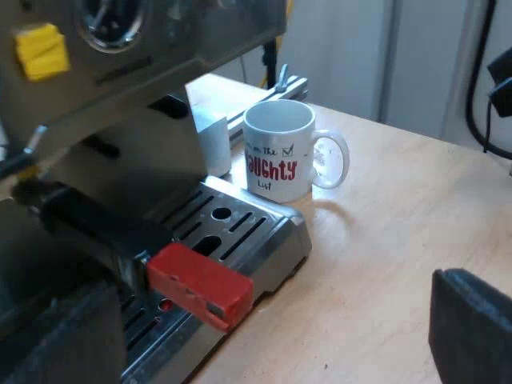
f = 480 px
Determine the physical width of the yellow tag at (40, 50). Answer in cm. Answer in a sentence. To grasp the yellow tag at (40, 50), the gripper must open about 2.2 cm.
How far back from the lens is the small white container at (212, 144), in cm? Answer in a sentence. The depth of the small white container at (212, 144) is 56.9 cm.
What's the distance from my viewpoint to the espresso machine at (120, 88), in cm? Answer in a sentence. The espresso machine at (120, 88) has a depth from the camera of 25.5 cm.
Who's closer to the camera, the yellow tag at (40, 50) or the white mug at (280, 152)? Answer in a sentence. Between the yellow tag at (40, 50) and the white mug at (280, 152), the one that comes first in depth is the yellow tag.
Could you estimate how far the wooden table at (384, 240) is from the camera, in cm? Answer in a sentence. The wooden table at (384, 240) lies at roughly 50.9 cm from the camera.
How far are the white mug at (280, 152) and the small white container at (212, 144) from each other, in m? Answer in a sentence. The 3D distance between the white mug at (280, 152) and the small white container at (212, 144) comes to 0.092 m.
